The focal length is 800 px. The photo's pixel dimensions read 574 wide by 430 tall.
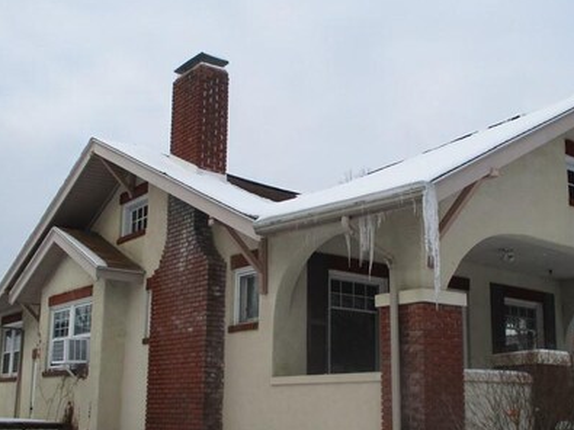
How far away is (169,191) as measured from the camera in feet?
41.7

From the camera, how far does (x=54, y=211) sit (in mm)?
16670

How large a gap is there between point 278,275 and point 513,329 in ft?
21.0

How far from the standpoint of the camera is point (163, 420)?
12472 mm

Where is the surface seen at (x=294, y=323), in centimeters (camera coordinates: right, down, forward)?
(11, 155, 1137)

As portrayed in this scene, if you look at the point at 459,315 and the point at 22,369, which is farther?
the point at 22,369

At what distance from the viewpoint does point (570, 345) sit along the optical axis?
15.7 meters

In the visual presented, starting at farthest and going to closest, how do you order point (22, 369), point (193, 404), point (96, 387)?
point (22, 369)
point (96, 387)
point (193, 404)

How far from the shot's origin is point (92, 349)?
1459 centimetres

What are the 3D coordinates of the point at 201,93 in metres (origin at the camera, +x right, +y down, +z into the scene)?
(-1.59, -2.25, 14.99)

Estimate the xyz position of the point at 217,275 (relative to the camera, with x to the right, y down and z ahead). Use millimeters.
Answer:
(-1071, 930, 12275)

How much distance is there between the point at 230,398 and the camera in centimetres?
1170

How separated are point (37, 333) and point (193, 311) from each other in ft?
22.9

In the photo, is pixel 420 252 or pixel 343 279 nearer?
pixel 420 252

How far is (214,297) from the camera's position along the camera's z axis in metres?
12.2

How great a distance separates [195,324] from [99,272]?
8.88 feet

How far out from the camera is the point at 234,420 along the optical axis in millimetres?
11528

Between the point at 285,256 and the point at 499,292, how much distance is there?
5.68 meters

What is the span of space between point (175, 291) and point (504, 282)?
20.5 feet

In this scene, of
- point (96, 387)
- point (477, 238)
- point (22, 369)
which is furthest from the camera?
point (22, 369)

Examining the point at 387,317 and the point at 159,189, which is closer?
the point at 387,317

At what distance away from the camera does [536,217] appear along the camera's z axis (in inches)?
433

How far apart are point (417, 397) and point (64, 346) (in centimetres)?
936
